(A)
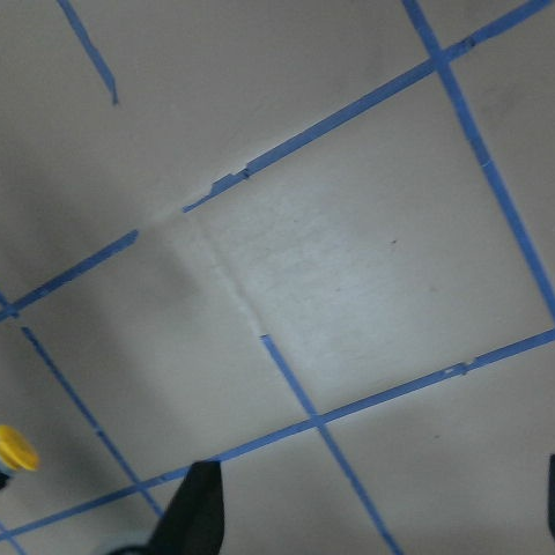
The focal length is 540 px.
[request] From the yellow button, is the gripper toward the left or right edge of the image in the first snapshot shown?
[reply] right
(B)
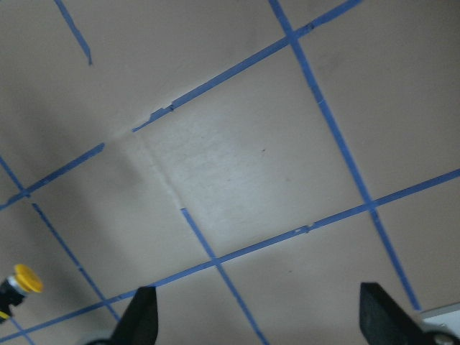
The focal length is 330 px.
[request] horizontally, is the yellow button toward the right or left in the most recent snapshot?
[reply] left
